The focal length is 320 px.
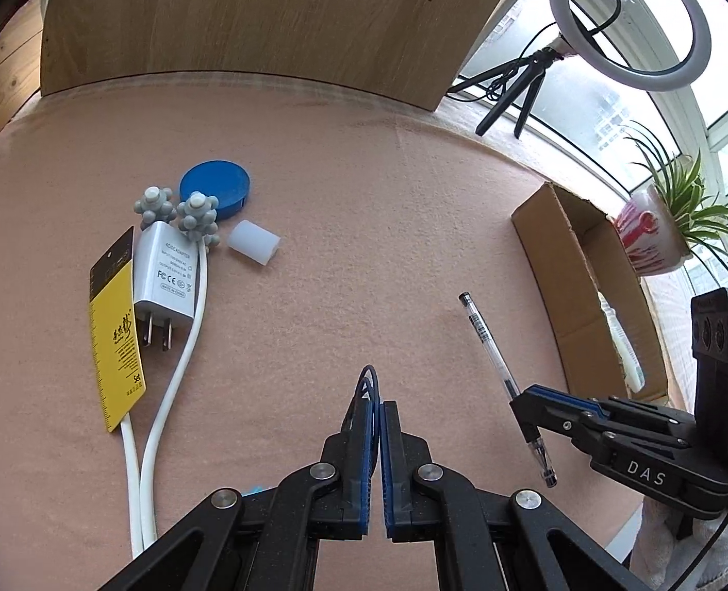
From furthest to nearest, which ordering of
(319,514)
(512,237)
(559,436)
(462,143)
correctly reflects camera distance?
1. (462,143)
2. (512,237)
3. (559,436)
4. (319,514)

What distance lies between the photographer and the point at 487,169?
1.177 ft

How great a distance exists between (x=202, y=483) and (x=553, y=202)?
1.177 feet

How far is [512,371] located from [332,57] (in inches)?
15.22

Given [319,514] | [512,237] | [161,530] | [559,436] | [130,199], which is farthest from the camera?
[512,237]

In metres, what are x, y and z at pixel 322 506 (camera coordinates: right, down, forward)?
(-0.010, 0.049, 0.062)

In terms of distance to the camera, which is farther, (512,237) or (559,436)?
(512,237)

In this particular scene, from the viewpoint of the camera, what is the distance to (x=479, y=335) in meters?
0.214

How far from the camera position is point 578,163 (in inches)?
25.21

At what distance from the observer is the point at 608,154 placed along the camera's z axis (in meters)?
0.642

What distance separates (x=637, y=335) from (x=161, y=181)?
529 millimetres

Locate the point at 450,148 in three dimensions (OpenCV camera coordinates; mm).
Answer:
(103, -180, 345)

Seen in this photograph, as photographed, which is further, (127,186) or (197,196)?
(127,186)

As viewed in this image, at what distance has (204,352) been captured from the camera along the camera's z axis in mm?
155

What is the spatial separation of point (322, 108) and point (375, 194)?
0.131 metres

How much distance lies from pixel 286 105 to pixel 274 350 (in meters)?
0.250

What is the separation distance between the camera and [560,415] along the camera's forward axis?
0.464 feet

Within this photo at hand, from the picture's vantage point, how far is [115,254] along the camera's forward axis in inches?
5.36

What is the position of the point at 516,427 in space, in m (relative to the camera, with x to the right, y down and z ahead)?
(0.116, 0.099, 0.207)

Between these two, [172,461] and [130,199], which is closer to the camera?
[172,461]

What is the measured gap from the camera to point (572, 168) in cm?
58.4

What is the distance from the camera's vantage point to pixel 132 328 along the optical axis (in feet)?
0.381

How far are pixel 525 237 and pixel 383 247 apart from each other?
0.177 m
